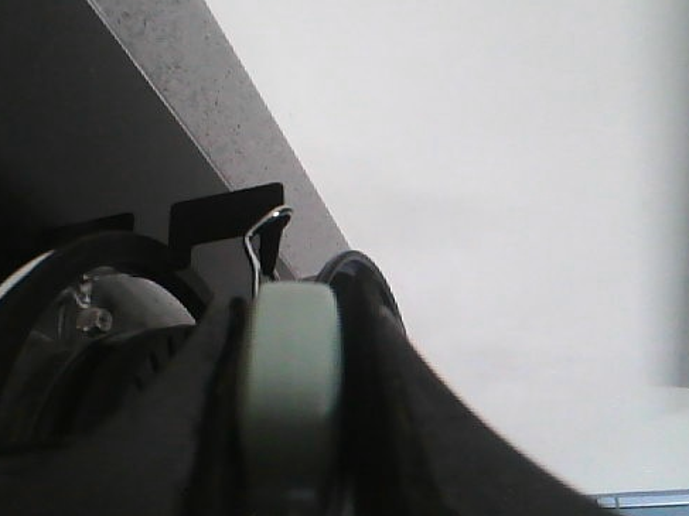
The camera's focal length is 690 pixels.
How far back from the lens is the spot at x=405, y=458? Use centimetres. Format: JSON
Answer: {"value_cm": 8.0}
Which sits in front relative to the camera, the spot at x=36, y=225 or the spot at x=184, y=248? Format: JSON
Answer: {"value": "spot at x=36, y=225"}
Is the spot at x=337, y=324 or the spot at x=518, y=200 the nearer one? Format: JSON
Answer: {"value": "spot at x=337, y=324"}
